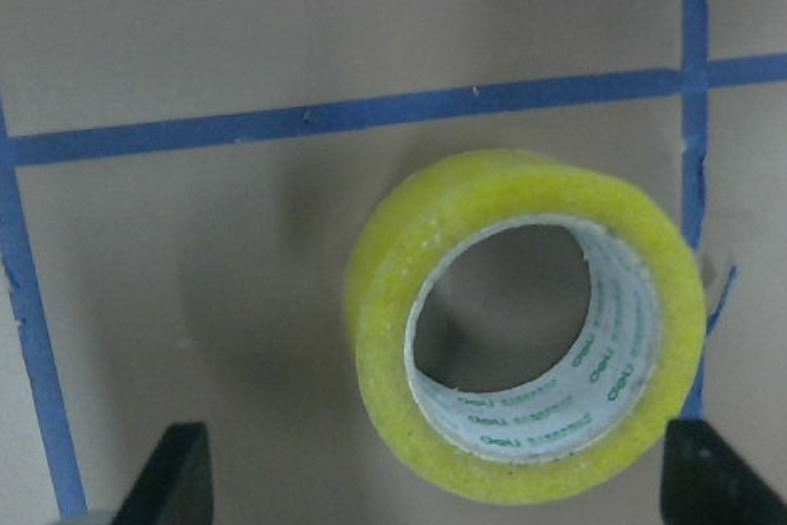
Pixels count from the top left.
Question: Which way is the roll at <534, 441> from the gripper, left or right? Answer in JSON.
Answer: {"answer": "right"}

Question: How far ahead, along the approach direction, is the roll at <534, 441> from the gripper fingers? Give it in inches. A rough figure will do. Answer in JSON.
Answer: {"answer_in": 3}

